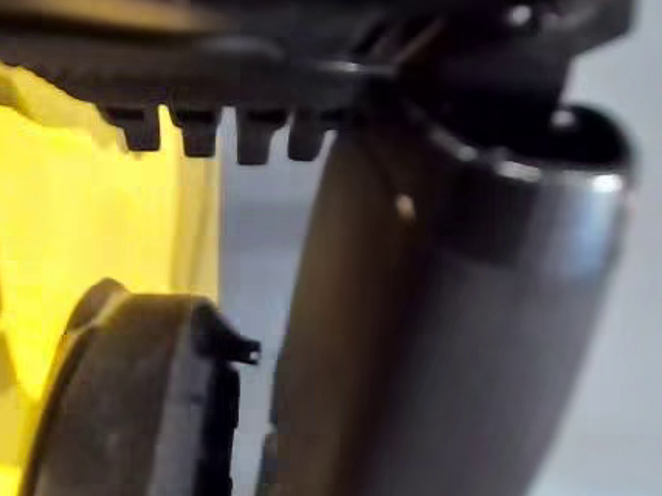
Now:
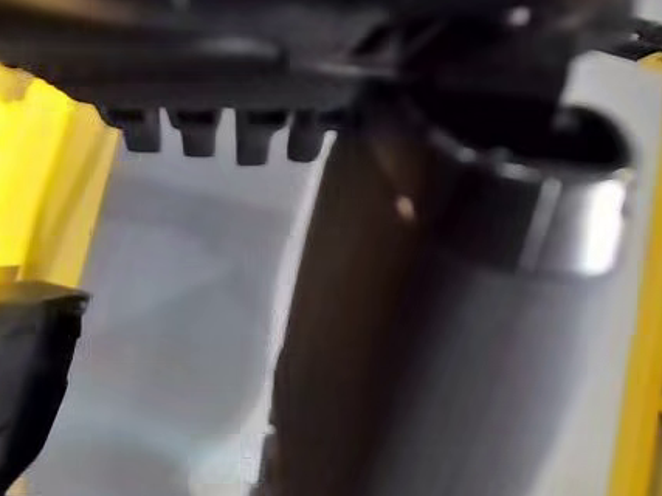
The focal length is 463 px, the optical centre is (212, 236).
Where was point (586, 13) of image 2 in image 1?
on the gripper
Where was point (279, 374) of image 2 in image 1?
on the gripper
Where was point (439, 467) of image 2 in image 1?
on the gripper
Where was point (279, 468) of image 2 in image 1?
on the gripper
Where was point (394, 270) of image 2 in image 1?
on the gripper
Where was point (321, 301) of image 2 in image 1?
on the gripper
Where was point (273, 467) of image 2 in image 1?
on the gripper
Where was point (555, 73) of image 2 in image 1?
on the gripper
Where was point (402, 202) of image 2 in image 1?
on the gripper
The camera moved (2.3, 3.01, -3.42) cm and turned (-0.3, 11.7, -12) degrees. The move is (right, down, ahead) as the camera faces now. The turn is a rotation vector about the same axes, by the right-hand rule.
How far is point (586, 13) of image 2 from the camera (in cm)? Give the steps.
Same point in image 1: it moves with the camera, so can't triangulate
Depth: about 4.9 cm
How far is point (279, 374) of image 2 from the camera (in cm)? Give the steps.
Same point in image 1: it moves with the camera, so can't triangulate
Depth: about 7.3 cm
